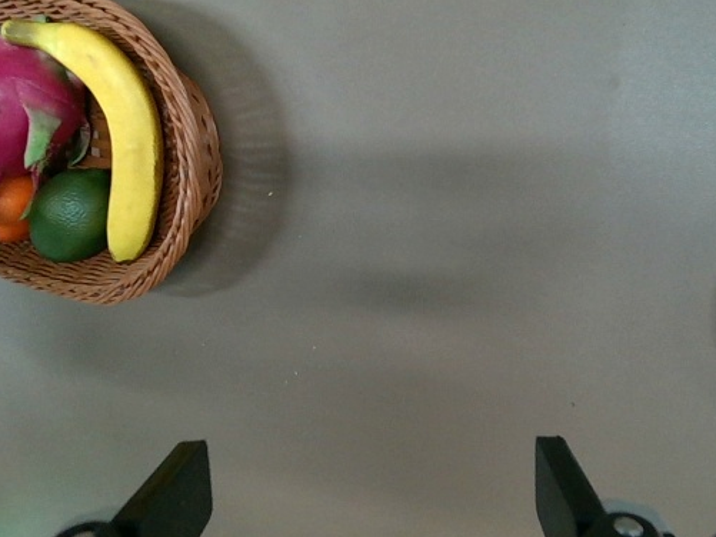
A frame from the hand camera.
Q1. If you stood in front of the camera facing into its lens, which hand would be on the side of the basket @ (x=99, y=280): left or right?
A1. right

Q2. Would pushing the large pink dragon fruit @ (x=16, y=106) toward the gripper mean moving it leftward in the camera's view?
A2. no

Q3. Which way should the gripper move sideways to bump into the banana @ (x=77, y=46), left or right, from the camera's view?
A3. left

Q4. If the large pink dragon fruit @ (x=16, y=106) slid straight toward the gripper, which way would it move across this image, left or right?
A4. right

